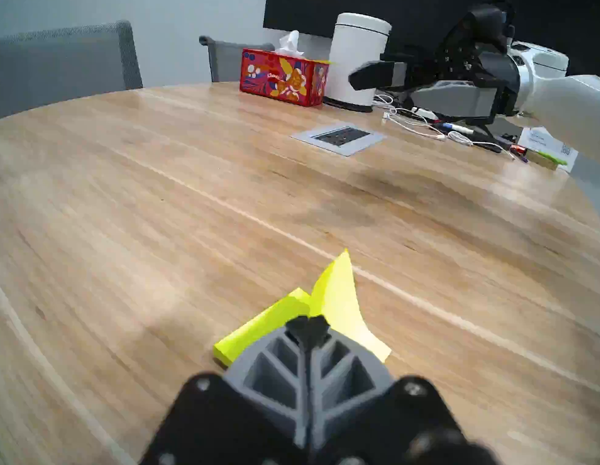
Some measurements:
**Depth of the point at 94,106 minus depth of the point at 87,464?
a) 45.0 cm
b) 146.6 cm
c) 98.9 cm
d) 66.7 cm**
a

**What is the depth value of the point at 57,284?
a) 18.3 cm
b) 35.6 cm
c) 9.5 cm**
a

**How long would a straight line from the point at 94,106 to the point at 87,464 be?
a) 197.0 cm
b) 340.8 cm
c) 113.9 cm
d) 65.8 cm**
d

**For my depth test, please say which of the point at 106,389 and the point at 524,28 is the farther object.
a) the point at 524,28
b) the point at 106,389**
a

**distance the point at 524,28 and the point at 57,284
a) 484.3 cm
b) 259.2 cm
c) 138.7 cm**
c

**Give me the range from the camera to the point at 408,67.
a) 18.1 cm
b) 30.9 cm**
b

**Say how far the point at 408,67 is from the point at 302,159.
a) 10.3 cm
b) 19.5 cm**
b

